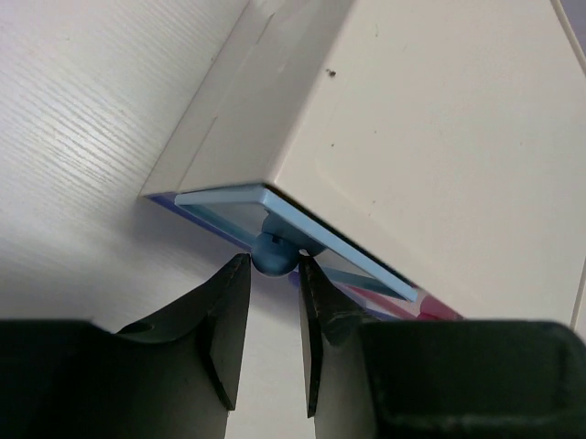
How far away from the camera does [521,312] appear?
0.578ft

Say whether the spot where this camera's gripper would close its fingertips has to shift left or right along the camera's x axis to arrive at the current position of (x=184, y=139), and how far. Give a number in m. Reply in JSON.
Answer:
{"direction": "left", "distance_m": 0.052}

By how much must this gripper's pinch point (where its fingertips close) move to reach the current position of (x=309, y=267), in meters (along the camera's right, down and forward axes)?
(0.014, -0.001, -0.023)

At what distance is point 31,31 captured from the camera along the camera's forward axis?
19.4 cm

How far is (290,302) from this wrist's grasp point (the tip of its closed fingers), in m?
0.152

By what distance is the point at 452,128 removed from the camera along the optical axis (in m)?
0.139

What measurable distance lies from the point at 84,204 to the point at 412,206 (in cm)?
18.3

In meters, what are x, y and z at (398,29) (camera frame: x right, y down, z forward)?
(0.038, -0.065, 0.120)

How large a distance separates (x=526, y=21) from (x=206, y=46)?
0.618ft

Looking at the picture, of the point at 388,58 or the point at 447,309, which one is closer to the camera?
the point at 388,58

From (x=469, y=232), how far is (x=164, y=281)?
0.183m

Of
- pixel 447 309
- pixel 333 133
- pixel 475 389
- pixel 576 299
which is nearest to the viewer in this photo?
pixel 475 389

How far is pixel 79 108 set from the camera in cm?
20.6

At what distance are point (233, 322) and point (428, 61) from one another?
0.113m

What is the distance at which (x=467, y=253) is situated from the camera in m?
0.147

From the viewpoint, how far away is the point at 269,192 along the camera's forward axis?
0.320 ft

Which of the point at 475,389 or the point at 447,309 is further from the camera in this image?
the point at 447,309

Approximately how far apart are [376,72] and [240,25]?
0.559ft

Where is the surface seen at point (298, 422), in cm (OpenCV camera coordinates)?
(1.0, 16.8, 30.1)

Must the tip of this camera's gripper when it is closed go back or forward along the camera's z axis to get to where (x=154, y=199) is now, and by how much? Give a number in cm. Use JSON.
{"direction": "forward", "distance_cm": 7.8}

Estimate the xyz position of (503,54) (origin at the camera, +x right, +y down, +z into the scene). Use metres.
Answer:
(0.096, -0.075, 0.158)

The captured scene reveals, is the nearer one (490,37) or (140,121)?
(490,37)

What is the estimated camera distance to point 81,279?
209mm

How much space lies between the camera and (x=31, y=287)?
0.196 metres

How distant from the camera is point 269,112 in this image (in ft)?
0.388

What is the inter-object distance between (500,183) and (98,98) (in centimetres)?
22.1

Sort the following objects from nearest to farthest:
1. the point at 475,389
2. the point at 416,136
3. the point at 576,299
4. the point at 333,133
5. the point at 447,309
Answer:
the point at 475,389 < the point at 333,133 < the point at 416,136 < the point at 447,309 < the point at 576,299
